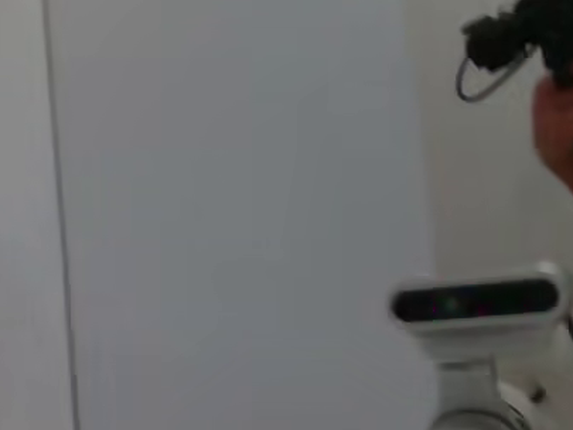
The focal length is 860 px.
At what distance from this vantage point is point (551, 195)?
1656 millimetres

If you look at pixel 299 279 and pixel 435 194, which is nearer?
pixel 299 279

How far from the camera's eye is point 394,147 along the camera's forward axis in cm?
85.5

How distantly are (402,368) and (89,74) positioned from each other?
42.8 centimetres

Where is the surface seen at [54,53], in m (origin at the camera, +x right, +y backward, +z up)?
(-0.239, -0.882, 0.167)

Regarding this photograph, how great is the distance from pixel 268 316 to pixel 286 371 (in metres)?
0.06

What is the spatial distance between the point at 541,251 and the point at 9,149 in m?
1.14

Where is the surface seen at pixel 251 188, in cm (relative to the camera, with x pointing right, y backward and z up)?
(-3.5, -85.0, 2.6)

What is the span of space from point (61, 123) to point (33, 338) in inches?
8.95

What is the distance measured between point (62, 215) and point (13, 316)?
0.459 ft

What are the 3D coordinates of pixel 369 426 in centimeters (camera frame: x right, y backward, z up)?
(7.7, -80.9, -19.7)

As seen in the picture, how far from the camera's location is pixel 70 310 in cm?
83.8

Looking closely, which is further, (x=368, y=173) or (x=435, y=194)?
(x=435, y=194)

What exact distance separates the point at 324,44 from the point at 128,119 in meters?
0.21

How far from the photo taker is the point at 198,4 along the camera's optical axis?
884 mm

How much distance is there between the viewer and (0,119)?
30.33 inches

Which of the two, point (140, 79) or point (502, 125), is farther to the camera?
point (502, 125)

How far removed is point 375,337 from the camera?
823mm

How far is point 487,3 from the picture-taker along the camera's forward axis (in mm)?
1726

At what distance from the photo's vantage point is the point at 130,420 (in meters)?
0.82

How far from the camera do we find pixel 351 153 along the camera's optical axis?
85.4 centimetres
